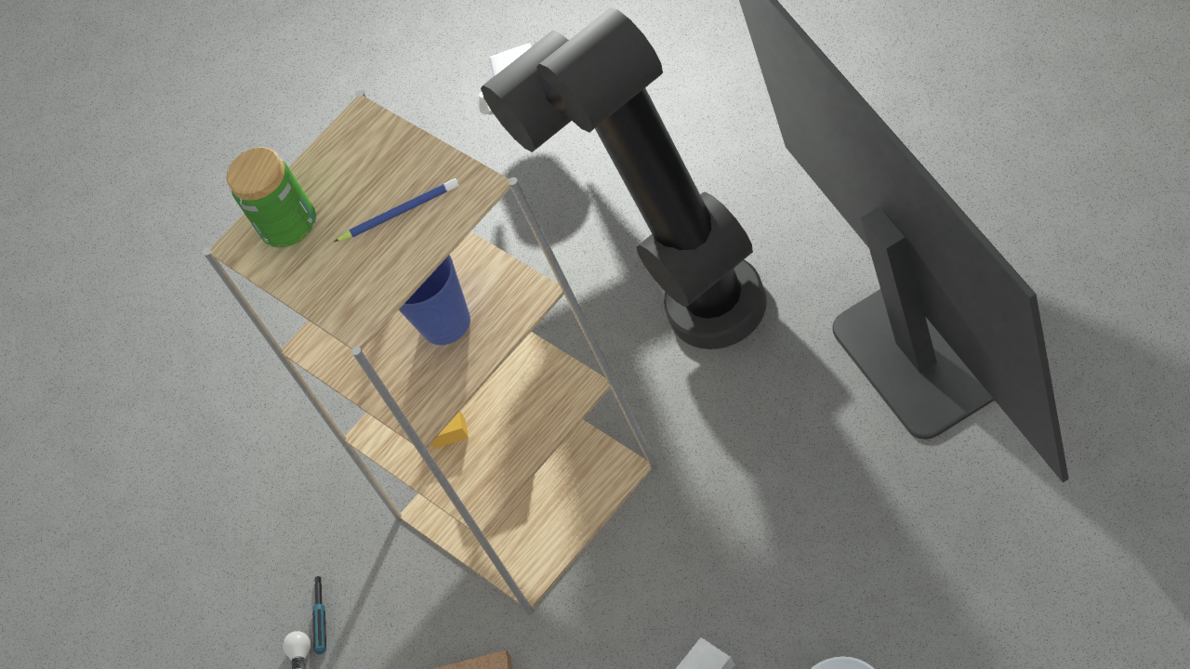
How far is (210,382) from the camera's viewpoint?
2.932 m

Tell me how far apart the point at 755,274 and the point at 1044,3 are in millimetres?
572

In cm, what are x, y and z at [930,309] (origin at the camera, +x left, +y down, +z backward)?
(-39.3, -2.9, -251.0)

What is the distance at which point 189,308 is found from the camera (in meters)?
3.014

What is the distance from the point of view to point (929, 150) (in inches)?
111.04

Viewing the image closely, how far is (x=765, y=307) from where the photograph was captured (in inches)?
108.16

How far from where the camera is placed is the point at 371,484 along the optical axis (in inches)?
104.28

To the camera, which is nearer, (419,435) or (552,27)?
(419,435)

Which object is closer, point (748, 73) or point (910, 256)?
point (910, 256)

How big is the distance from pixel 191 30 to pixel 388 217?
1.248 m

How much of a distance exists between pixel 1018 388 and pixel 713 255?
1.498 ft

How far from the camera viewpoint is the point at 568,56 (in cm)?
242.0

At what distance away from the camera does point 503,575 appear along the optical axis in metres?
2.515

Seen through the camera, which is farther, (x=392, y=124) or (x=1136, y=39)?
(x=1136, y=39)

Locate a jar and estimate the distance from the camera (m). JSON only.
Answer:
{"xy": [271, 197], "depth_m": 2.153}

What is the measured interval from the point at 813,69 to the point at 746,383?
486mm

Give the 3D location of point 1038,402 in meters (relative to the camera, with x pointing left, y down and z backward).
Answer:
(-0.473, 0.073, -2.283)

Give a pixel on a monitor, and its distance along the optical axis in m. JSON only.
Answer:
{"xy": [910, 257], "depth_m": 2.452}

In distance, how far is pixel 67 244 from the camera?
3.144 m
